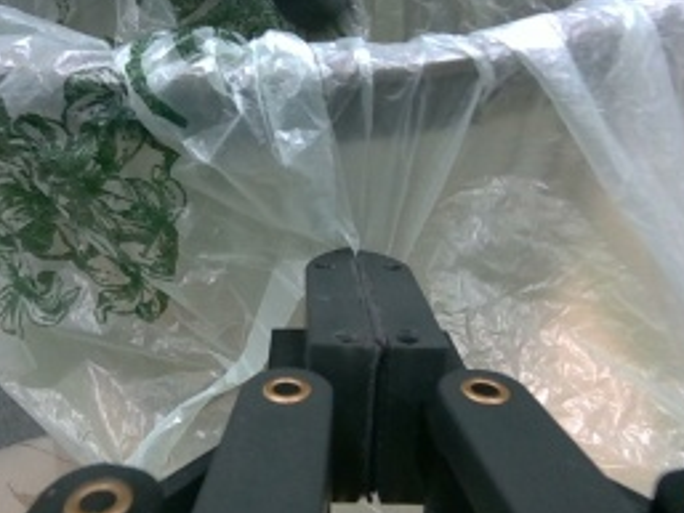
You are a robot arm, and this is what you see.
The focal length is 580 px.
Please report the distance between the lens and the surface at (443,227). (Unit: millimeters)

133

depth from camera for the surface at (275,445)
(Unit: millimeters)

62

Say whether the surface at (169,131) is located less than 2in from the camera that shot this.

nope

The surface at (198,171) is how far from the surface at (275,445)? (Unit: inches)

2.7

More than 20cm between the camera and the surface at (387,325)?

nope

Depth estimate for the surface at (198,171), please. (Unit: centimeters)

11.5

